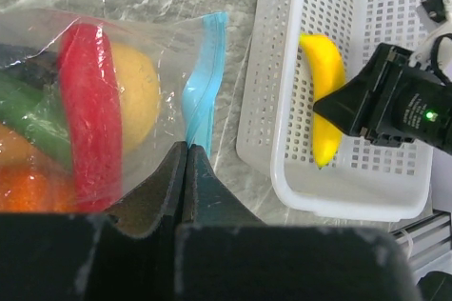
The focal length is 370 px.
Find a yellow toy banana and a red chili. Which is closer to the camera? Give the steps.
Yellow toy banana: at (322, 52), depth ~ 43.3 cm
Red chili: at (87, 74), depth ~ 21.2 cm
Comparison: 21.2 < 43.3
Closer: red chili
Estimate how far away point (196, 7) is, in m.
0.393
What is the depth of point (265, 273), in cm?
3.0
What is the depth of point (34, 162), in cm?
20.9
